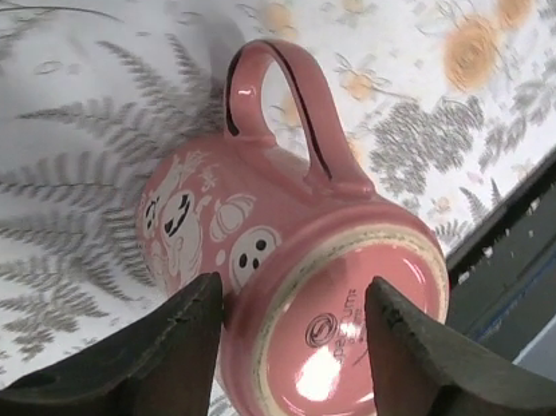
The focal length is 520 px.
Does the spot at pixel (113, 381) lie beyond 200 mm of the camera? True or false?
False.
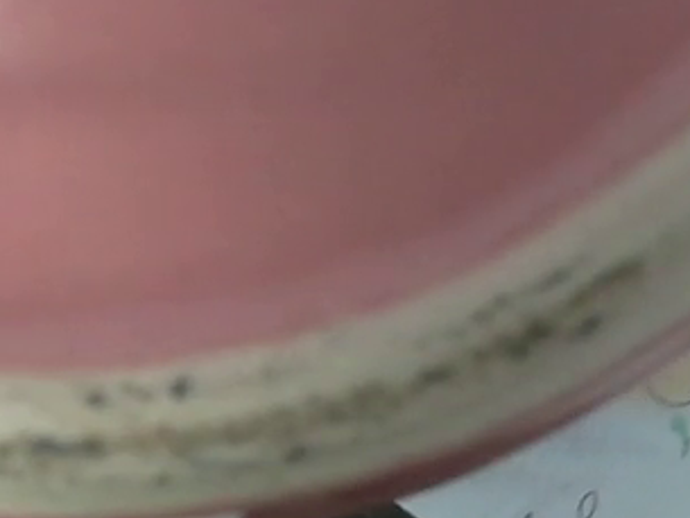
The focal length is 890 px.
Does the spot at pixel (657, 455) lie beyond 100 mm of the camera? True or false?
True.
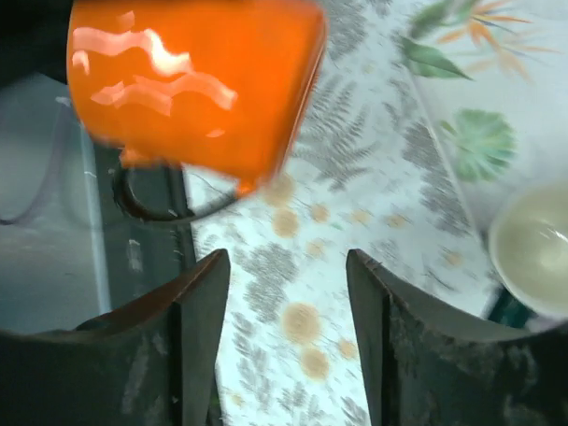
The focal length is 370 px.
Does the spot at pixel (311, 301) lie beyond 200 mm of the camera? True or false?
True.
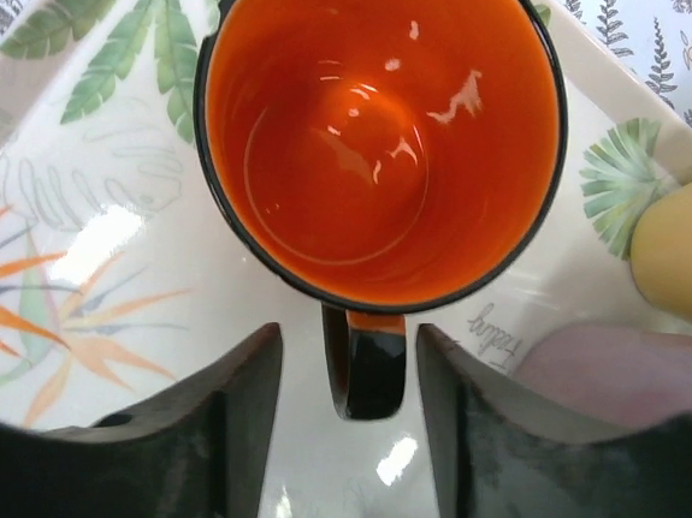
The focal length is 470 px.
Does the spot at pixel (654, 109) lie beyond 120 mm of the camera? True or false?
True.
